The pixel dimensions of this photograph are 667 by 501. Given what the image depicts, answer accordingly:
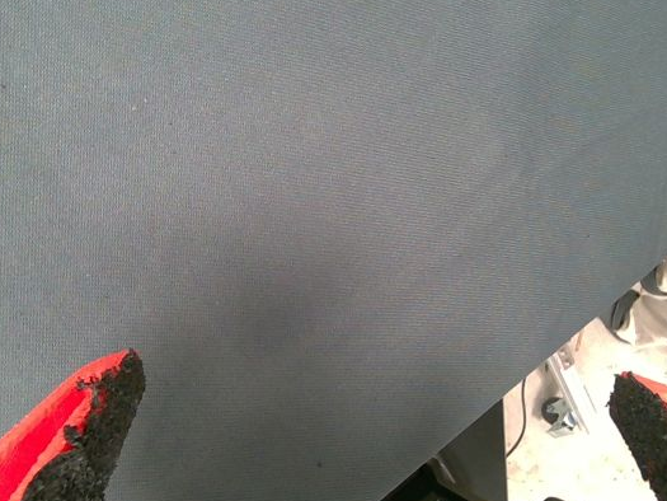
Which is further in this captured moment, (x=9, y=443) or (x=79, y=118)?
(x=79, y=118)

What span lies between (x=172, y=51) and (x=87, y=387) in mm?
109

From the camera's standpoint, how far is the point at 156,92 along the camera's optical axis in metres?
0.15

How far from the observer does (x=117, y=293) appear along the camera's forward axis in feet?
0.48

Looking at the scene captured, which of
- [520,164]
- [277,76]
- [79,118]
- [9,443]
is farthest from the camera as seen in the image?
[520,164]

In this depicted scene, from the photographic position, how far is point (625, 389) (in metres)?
0.09

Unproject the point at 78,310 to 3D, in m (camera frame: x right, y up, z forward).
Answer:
(-0.074, -0.018, 0.142)

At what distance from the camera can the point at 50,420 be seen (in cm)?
7.2

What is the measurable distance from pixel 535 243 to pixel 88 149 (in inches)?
6.53

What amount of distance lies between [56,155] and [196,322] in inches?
2.46

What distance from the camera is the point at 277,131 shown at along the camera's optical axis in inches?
6.39

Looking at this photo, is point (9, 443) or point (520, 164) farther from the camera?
point (520, 164)

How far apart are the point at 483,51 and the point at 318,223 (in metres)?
0.10

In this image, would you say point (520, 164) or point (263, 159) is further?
point (520, 164)

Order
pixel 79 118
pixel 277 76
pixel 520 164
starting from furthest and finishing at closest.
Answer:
pixel 520 164, pixel 277 76, pixel 79 118

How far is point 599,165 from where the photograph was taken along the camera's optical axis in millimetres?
212

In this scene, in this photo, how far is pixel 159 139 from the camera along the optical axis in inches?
5.88

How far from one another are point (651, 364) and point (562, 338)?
1.32 metres

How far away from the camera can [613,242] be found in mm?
215

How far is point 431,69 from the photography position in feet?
0.60

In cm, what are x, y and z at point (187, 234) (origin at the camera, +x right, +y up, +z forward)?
(-4.5, 0.5, 15.3)

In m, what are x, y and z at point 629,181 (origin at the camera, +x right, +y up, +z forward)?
(0.131, 0.031, 0.218)

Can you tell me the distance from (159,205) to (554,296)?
15.8cm
